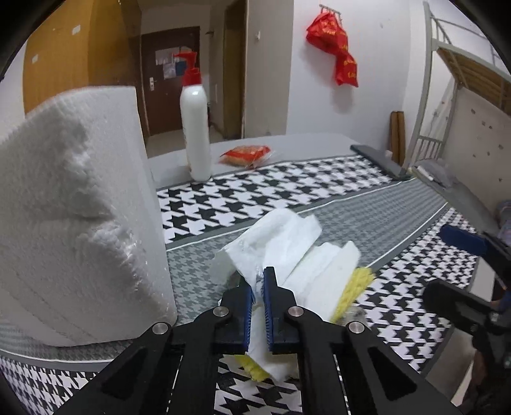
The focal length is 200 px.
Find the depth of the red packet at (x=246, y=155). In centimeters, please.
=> 32.0 cm.
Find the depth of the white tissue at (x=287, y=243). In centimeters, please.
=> 15.0 cm.
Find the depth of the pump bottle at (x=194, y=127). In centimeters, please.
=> 23.3 cm.
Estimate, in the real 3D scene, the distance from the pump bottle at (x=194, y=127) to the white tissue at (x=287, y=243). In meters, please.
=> 0.197 m.
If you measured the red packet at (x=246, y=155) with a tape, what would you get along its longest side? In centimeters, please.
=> 8.3 cm.
